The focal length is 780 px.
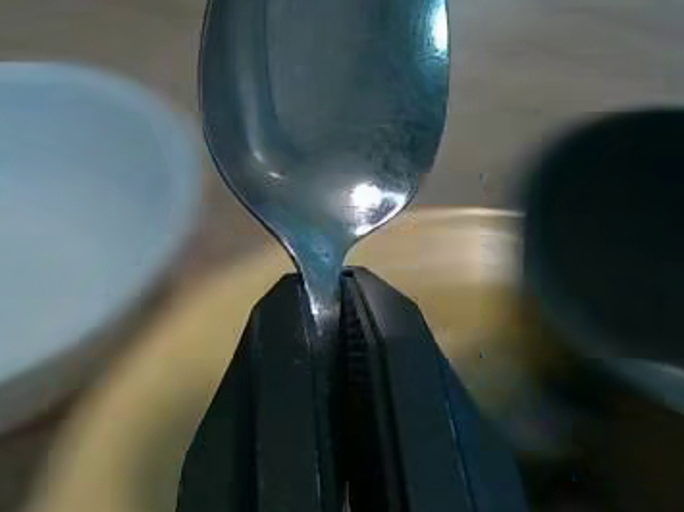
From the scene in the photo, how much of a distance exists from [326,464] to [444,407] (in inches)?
0.53

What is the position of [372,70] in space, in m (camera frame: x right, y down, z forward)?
(0.005, -0.028, 0.120)

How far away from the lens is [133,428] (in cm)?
17.1

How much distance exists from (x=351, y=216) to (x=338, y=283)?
0.015 metres

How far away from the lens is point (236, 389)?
0.266ft

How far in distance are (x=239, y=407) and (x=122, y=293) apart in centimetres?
12.0

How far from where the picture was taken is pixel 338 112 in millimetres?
118

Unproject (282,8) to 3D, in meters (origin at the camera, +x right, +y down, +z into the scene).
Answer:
(-0.009, -0.038, 0.117)

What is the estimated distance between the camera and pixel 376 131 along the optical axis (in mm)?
119

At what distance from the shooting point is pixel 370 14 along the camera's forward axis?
119 mm

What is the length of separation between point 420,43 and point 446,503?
0.247 ft

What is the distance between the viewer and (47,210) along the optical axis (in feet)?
0.817

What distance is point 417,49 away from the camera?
0.122 metres

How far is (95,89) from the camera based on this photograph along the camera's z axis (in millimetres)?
244

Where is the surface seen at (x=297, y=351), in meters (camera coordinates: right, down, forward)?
(-0.005, 0.010, 0.084)

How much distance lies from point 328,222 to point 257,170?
13 mm

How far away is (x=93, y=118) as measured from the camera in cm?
24.5

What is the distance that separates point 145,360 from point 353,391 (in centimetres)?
10.5
